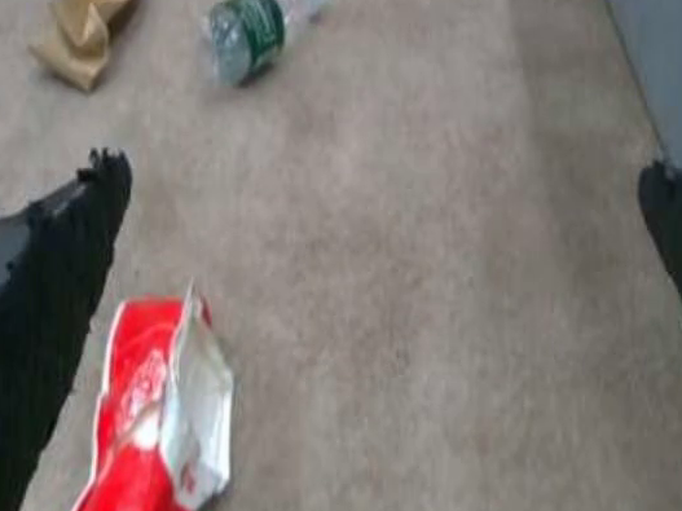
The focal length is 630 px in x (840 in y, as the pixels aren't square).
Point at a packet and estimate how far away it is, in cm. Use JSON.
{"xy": [149, 437], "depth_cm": 36.3}
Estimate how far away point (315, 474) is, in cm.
39.3
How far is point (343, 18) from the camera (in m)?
0.749
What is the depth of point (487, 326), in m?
0.460
